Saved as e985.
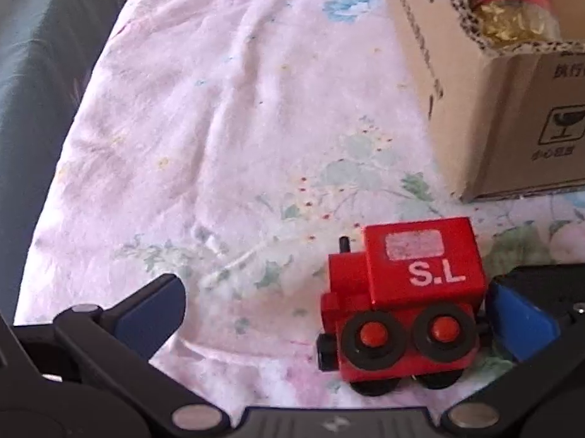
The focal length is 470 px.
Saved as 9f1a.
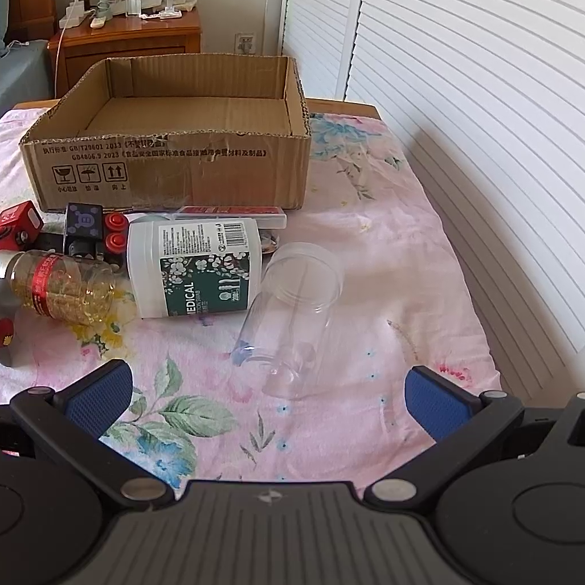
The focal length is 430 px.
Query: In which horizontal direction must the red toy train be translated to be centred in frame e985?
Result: left
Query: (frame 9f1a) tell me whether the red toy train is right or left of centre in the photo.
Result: left
